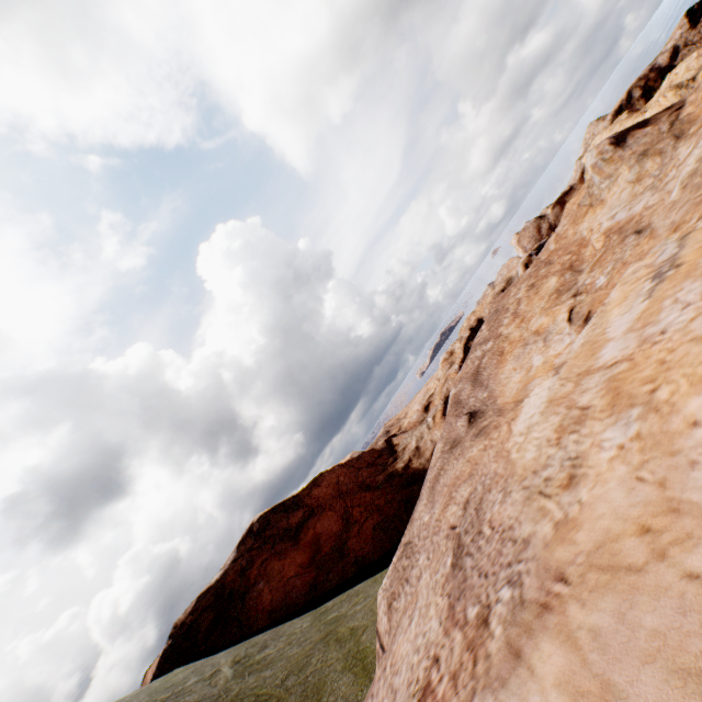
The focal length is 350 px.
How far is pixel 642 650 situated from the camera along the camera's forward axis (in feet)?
11.0

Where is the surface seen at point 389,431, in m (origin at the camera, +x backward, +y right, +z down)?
(-45.47, 5.04, 10.44)

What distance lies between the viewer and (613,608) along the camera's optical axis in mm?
3848

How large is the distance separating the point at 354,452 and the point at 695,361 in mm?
31695

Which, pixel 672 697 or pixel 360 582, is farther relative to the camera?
pixel 360 582

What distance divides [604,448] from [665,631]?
2943 mm

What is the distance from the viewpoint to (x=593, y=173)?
69.8 feet

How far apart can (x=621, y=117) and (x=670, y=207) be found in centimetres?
4494

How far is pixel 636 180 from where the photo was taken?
18.0 m

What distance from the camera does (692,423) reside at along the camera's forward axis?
4543 mm

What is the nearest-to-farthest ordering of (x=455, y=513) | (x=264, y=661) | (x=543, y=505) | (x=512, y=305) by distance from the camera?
(x=543, y=505) → (x=455, y=513) → (x=264, y=661) → (x=512, y=305)

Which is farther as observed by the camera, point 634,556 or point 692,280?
point 692,280

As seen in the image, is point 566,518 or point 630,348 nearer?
point 566,518

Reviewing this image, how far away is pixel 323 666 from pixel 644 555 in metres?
12.2

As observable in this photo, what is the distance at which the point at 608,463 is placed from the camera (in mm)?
5508

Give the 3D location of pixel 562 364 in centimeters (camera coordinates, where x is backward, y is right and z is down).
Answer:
(-955, 574, 37)

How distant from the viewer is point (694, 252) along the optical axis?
675 centimetres

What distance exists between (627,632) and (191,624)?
2475cm

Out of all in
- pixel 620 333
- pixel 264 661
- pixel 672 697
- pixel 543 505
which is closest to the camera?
pixel 672 697

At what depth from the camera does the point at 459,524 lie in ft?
28.7

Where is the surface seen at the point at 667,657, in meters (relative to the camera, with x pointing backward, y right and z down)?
(-3.16, 2.85, 2.76)

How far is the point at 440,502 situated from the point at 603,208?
19321 mm

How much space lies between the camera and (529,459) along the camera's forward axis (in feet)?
25.3
